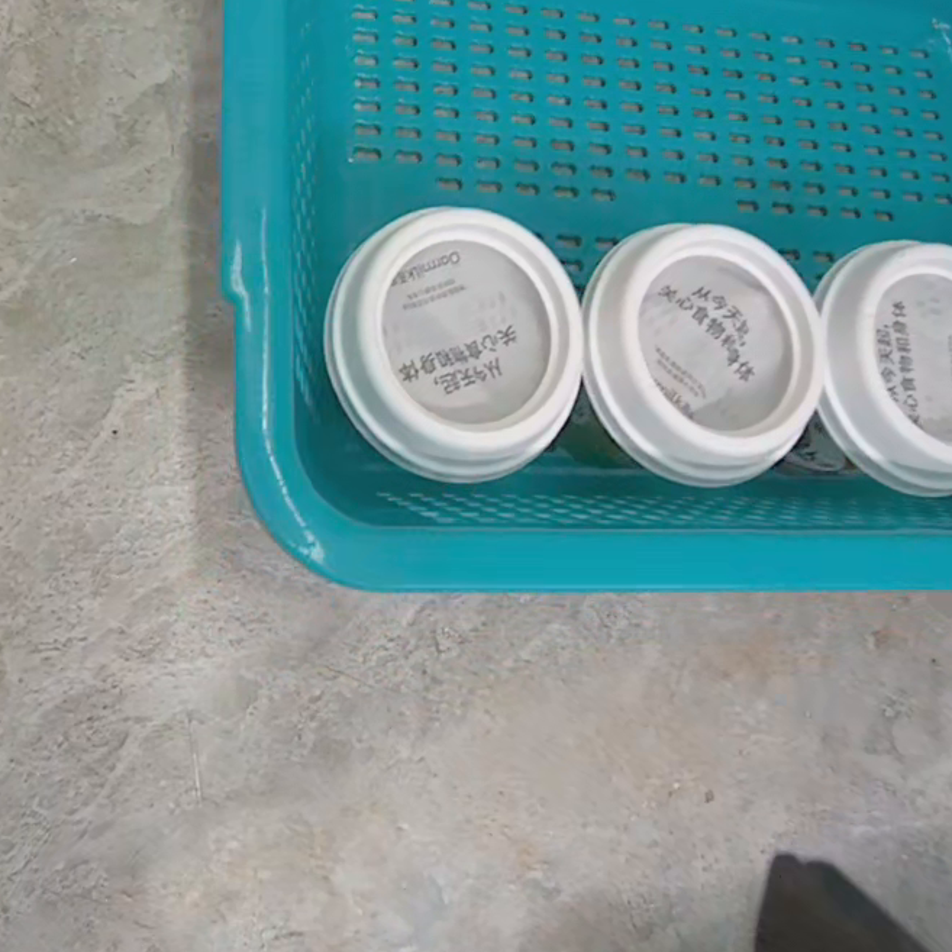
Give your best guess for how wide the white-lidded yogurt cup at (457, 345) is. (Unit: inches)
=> 2.7 inches
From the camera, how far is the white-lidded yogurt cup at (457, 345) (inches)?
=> 10.4 inches
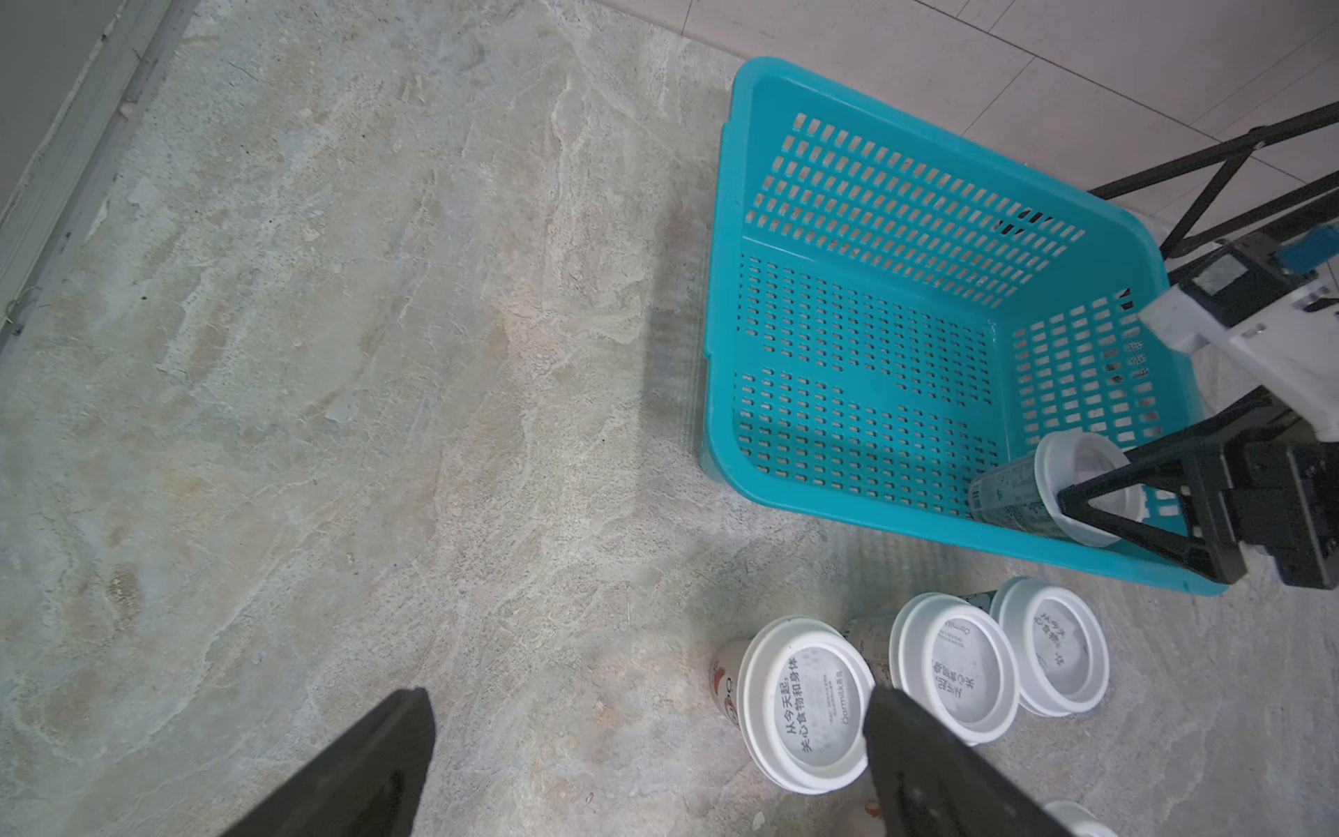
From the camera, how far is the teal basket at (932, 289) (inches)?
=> 15.9 inches
